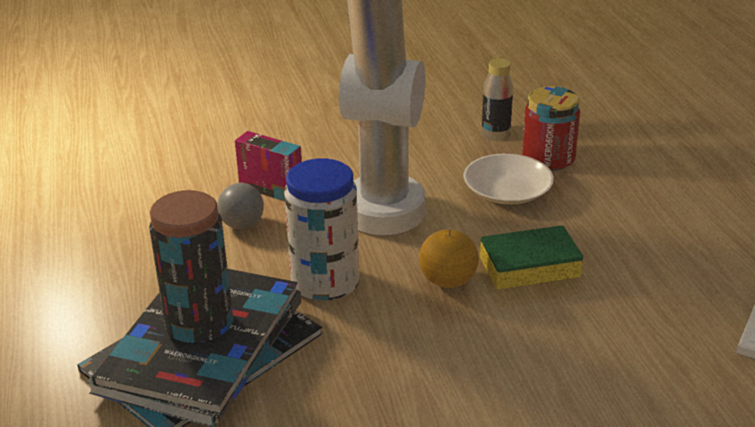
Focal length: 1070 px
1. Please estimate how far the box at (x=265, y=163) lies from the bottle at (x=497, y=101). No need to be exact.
0.3 metres
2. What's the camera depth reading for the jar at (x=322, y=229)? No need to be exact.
1.2 metres
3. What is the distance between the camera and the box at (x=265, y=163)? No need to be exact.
1.4 metres
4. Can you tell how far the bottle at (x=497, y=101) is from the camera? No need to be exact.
1.5 metres
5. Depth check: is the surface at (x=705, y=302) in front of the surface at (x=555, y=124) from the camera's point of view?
Yes
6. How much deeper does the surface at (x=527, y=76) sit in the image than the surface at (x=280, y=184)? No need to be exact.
0.3 metres
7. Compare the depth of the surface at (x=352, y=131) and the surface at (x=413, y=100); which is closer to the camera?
The surface at (x=413, y=100)
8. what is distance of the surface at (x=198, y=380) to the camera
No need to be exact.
1.1 metres
